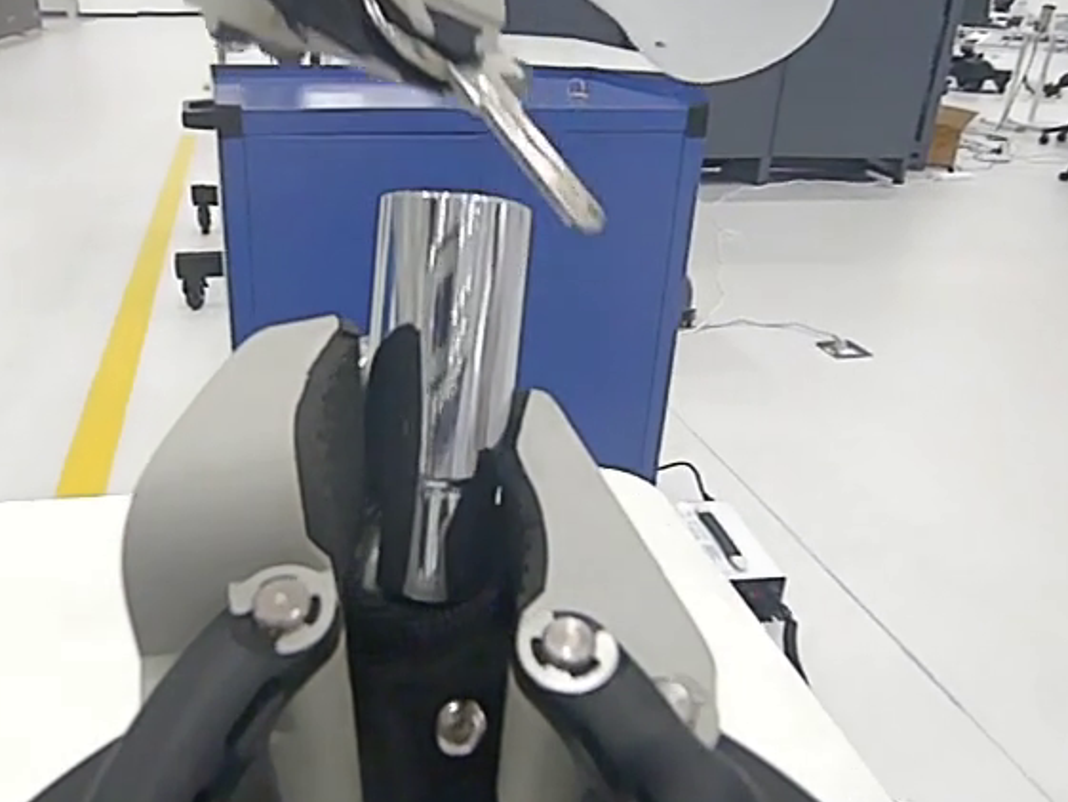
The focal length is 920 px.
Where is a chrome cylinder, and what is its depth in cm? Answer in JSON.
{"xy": [448, 311], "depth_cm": 11.4}
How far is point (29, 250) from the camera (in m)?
3.232
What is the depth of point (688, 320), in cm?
284.2
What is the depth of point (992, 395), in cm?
236.4
